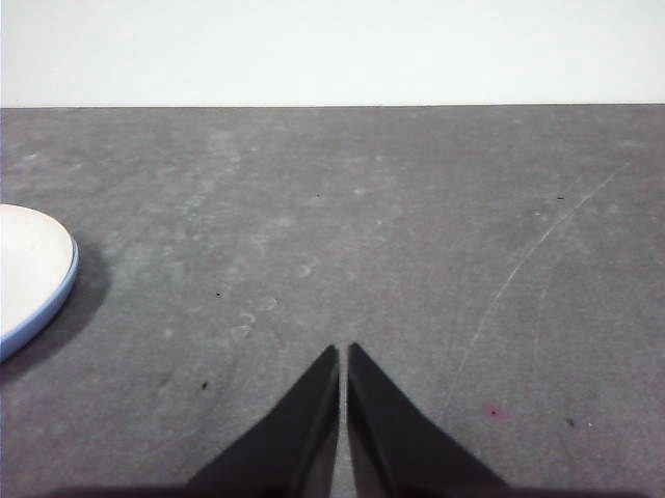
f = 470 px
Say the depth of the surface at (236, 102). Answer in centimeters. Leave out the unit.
70.6
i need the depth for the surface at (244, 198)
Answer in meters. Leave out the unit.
0.460
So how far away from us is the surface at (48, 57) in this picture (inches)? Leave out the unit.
27.4
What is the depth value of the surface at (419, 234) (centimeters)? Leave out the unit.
39.3
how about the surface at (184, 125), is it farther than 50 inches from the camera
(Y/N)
N
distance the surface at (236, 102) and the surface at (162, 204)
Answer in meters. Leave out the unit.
0.308
